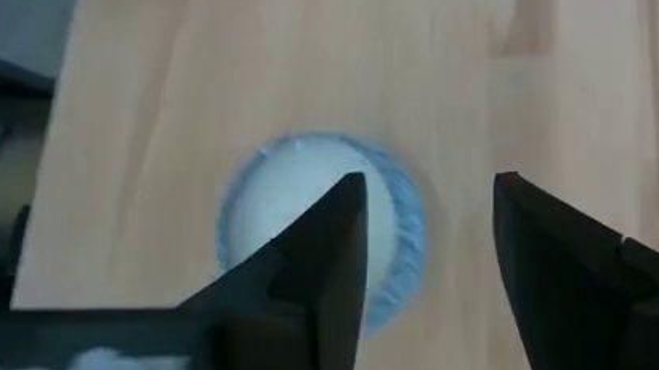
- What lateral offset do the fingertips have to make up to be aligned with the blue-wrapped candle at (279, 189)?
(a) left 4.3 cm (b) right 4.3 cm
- (a)
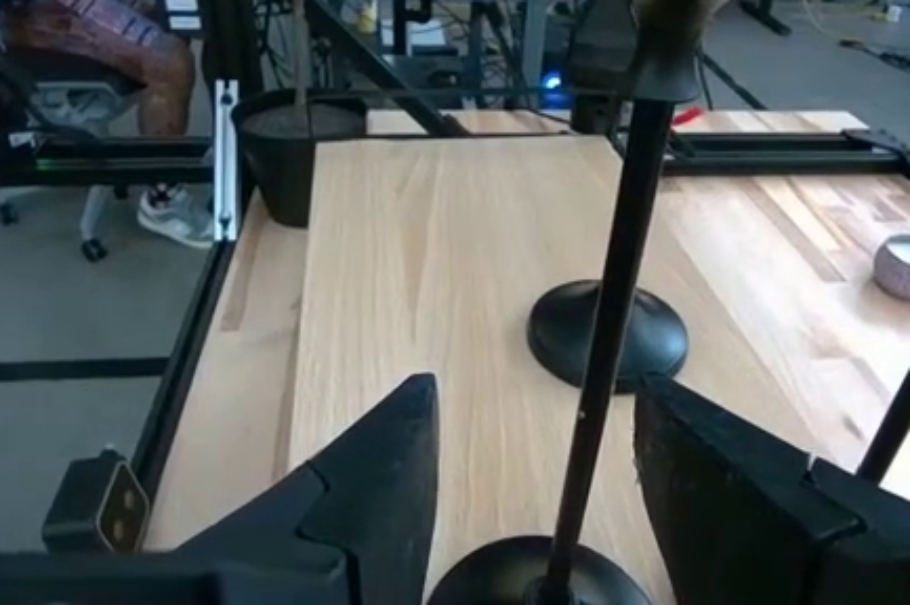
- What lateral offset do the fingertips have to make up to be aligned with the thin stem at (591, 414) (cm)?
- Right 0.9 cm
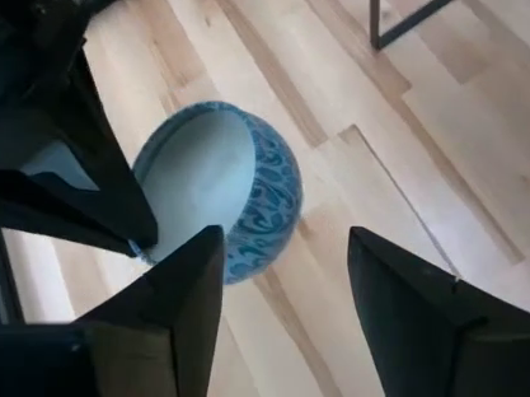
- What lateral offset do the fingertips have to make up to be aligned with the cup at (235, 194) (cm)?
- Left 1.5 cm
